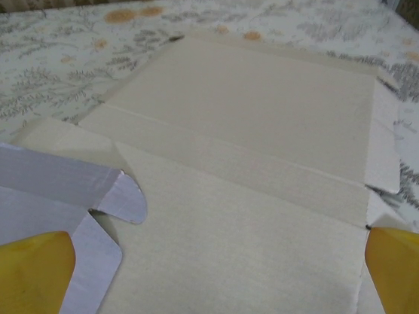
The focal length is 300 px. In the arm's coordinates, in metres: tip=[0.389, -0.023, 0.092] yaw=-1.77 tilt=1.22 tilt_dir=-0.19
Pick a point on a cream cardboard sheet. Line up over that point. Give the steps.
Cream cardboard sheet: pixel (237, 125)
Spot straight below the gripper: (223, 297)
Offset right in the picture ~ 0.013 m
Offset up in the picture ~ 0.112 m
Picture right, in the arm's axes = (cos(yaw), sin(yaw)) = (cos(-1.77), sin(-1.77)) = (-0.198, -0.980)
Picture up, in the arm's axes = (-sin(yaw), cos(yaw)) = (0.980, -0.198)
Move = offset right * picture right + offset up * picture up = 0.013 * (-0.198, -0.980) + 0.112 * (0.980, -0.198) = (0.107, -0.035) m
Goal = tip + move = (0.389, -0.023) + (0.107, -0.035) = (0.496, -0.058) m
Distance to move = sqrt(0.107**2 + (-0.035)**2) = 0.113 m
Lined up already (within 0.02 m)? 0.113 >= 0.02, so no
